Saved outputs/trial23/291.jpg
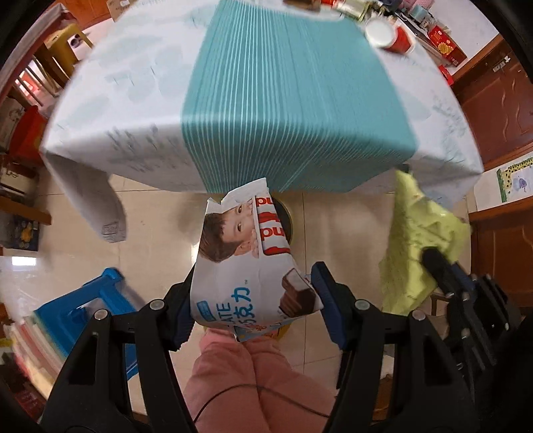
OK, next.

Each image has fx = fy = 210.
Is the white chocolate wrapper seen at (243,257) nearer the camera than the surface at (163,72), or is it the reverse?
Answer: white chocolate wrapper seen at (243,257)
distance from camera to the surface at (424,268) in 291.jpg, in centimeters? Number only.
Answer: 11.7
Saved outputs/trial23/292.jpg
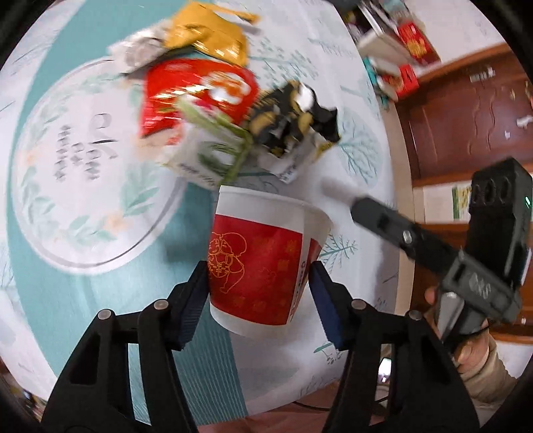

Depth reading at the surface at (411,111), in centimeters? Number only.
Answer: 143.3
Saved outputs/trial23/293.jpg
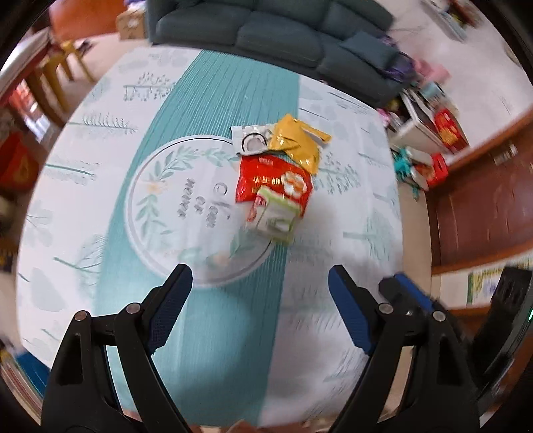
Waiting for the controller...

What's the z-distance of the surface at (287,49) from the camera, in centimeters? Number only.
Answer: 103.5
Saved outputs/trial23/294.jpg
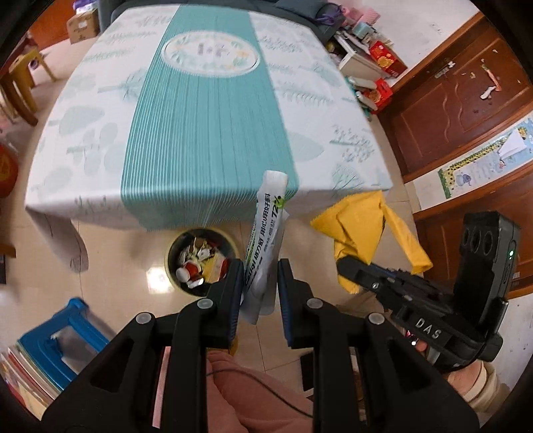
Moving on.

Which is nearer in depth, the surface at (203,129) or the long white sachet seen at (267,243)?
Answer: long white sachet seen at (267,243)
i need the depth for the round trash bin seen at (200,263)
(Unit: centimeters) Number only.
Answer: 70.4
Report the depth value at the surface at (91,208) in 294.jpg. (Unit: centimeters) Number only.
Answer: 18.3
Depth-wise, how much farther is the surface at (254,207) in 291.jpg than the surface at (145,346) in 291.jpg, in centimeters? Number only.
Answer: 6.7
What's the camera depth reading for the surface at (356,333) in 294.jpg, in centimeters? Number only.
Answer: 6.3
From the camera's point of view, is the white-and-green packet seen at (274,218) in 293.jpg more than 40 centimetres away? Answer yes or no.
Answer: no
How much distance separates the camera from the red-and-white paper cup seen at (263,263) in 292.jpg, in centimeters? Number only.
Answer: 9.1
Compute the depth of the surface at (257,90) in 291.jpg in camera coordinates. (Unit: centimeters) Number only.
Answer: 15.6
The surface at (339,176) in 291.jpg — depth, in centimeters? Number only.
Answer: 21.8
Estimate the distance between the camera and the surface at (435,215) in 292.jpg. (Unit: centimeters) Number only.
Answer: 124.3
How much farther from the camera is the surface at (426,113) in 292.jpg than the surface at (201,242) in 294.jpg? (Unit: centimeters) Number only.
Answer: 56.3
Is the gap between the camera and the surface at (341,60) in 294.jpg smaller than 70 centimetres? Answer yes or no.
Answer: no
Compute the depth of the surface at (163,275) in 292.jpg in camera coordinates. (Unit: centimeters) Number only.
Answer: 13.1
